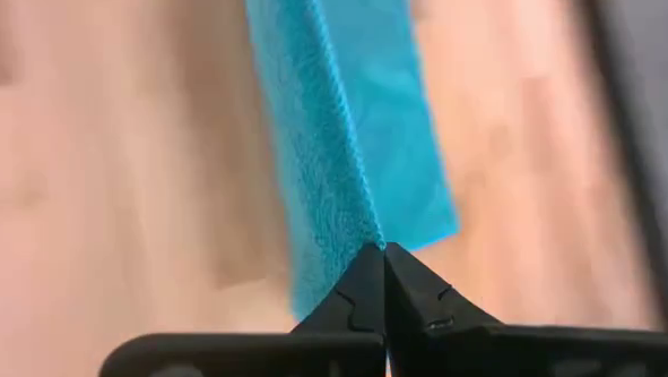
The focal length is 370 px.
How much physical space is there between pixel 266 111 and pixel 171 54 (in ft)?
0.237

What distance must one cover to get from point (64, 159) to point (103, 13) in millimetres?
98

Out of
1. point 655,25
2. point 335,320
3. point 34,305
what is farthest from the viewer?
point 655,25

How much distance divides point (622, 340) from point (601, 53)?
1.567 feet

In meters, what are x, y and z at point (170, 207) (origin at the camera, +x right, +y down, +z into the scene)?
(-0.105, 0.012, 0.234)

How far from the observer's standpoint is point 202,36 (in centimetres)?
25.7

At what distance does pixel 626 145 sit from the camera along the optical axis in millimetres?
387

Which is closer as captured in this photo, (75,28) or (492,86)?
(75,28)

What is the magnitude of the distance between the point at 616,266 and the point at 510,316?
147 mm

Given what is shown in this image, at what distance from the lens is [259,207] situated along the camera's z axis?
0.830 ft

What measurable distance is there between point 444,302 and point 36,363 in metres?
0.239

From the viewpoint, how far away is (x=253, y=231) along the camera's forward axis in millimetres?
249

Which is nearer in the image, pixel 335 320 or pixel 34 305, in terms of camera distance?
pixel 335 320

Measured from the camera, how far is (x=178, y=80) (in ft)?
0.813

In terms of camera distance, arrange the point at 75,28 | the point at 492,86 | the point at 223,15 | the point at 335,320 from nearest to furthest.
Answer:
the point at 335,320 → the point at 75,28 → the point at 223,15 → the point at 492,86

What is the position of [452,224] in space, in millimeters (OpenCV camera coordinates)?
(99, 30, 301)

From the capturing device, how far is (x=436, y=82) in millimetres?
317

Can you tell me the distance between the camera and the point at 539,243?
330 millimetres

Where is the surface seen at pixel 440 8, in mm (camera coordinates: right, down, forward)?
(96, -163, 330)

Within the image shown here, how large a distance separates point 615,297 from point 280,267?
337 mm

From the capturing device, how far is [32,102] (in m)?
0.219

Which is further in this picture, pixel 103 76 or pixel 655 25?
pixel 655 25

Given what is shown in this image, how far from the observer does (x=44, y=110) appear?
22.0 centimetres
